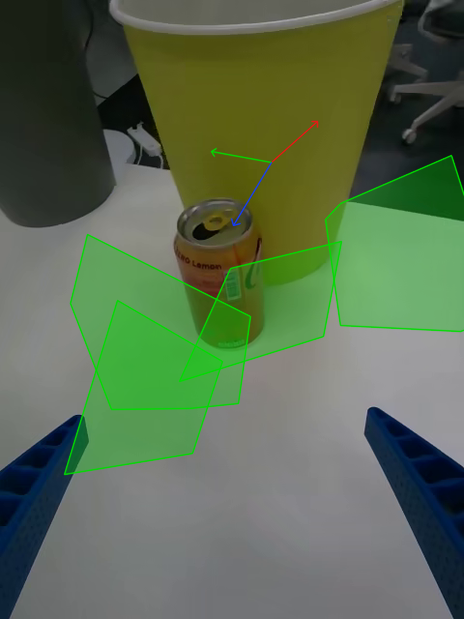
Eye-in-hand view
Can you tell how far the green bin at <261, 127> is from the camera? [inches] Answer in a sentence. The distance between the camera and the green bin at <261, 127> comes out to 9.8 inches.
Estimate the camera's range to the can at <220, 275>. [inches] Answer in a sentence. In camera coordinates, the can at <220, 275> has a depth of 10.3 inches.
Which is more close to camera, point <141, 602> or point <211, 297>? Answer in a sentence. Weighing point <141, 602> against point <211, 297> for camera distance, the nearer is point <141, 602>.
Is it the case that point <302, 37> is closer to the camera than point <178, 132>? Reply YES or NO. YES
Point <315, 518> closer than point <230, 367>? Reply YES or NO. YES
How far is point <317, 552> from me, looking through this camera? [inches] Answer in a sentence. Point <317, 552> has a depth from the camera of 9.0 inches.
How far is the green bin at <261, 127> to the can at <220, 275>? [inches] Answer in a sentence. The can at <220, 275> lies at a distance from the green bin at <261, 127> of about 4.0 inches.
